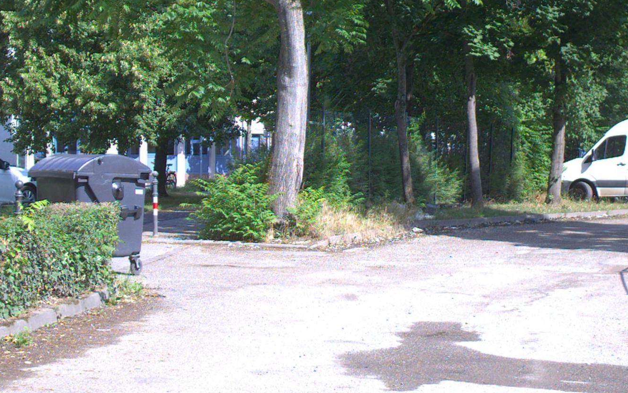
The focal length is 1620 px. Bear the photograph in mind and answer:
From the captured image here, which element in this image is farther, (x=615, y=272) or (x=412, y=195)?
(x=412, y=195)

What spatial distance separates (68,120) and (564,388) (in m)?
29.7

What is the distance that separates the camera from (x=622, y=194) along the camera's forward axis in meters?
48.1

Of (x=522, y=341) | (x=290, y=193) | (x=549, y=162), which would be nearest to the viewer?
(x=522, y=341)

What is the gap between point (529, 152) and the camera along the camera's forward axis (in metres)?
45.7

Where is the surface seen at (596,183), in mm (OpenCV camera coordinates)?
(8370, -382, 48190)

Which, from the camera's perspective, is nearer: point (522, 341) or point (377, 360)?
point (377, 360)

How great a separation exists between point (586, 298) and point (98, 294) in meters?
6.78

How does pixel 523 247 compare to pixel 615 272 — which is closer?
pixel 615 272

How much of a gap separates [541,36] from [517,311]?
2083 centimetres

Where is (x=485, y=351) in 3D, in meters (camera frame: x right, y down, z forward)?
(1.48, 1.33, 14.06)

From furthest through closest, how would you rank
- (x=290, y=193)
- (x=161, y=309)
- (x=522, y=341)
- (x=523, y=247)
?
1. (x=523, y=247)
2. (x=290, y=193)
3. (x=161, y=309)
4. (x=522, y=341)

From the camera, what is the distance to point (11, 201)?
107ft

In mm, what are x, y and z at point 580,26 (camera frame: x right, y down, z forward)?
(5769, -3660, 35177)

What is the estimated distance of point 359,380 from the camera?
39.1ft

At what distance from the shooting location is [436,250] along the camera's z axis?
2732 centimetres

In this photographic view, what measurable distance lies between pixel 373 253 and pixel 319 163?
2.73m

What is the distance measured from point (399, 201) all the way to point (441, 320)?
15910mm

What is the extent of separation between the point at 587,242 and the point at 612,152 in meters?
18.6

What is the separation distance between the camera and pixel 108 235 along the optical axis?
15762 mm

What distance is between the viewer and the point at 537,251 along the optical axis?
2725 centimetres

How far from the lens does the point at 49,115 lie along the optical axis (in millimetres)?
40672

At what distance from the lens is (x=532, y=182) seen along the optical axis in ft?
147
